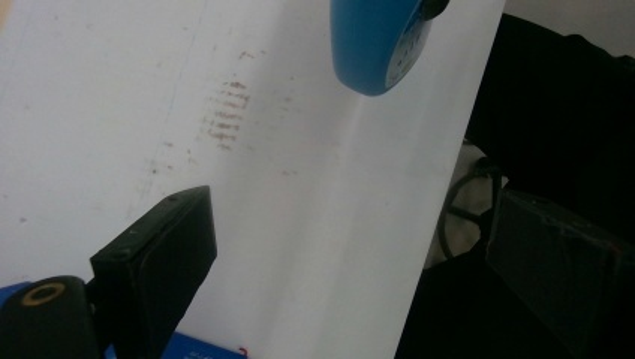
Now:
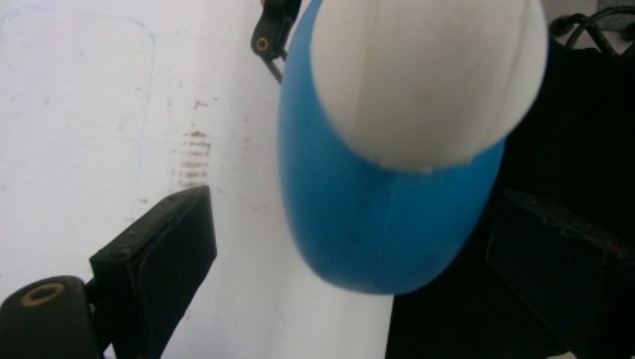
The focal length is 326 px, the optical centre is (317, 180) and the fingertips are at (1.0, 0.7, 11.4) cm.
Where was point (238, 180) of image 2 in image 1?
[272, 139]
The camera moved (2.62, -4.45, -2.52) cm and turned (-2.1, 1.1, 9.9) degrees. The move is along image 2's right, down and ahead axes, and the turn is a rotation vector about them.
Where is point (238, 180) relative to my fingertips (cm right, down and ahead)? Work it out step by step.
Match in image 1: (272, 139)
Lens distortion: small
With the camera's turn undone = (272, 139) rotated by (2.1, -1.1, -9.9) degrees = (258, 136)
Disparity in y = 136 - 180 = -44 px
Pixels from centre = 136 - 180 = -44 px
Depth = (focal length * move down - pixels from centre * move ahead) / disparity = (326 * (-4.45) - (-44) * (-2.52)) / (-44) = (-1450.7 - 110.88) / (-44) = -1561.58 / (-44) = 35.5 cm
Right of the camera = (x - centre x) * depth / focal length = (238 - 317) * 35.5 / 326 = -8.6 cm
Down from the camera = (y - centre y) * depth / focal length = (180 - 180) * 35.5 / 326 = 0.0 cm
Offset = (right, down, depth) - fingertips = (-8.6, 0.0, 35.5) - (1.0, 0.7, 11.4) = (-9.6, -0.7, 24.1) cm
If I closed now, would that point be between the fingertips? no
